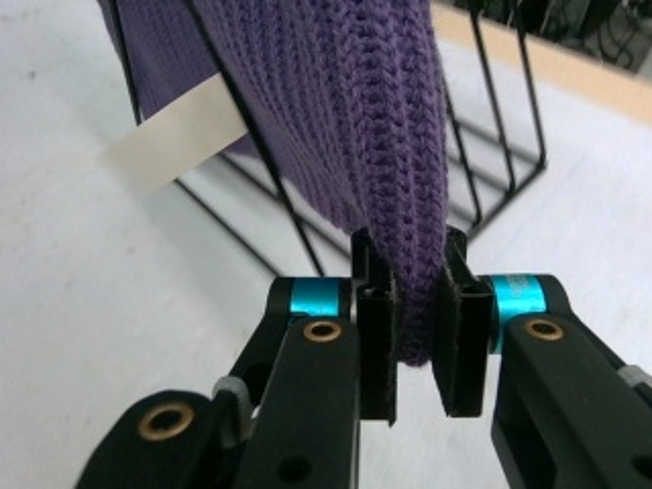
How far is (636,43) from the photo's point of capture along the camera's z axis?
4.670ft

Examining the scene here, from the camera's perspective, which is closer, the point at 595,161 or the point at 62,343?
the point at 62,343

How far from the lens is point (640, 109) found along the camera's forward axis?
0.284 meters

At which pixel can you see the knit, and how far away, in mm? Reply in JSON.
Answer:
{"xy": [406, 204], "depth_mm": 87}

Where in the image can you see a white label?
[176,143]

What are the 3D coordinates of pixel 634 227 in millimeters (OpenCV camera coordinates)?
(161, -9, 219)

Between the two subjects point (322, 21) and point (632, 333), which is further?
point (632, 333)

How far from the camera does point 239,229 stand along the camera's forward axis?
245 mm

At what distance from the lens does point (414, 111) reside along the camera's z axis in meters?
0.082

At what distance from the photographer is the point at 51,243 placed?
252 millimetres

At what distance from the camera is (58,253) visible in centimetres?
24.7

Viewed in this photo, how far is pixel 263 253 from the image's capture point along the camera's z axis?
0.233 m

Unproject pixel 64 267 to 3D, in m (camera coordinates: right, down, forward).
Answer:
(-0.136, 0.012, 0.241)

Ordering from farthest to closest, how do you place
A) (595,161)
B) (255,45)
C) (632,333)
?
1. (595,161)
2. (632,333)
3. (255,45)

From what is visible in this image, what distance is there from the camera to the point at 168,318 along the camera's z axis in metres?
0.215

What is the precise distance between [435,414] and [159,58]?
0.612ft

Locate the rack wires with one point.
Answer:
(498, 113)

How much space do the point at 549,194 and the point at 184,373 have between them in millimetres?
208

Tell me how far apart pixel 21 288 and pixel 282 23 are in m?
0.215
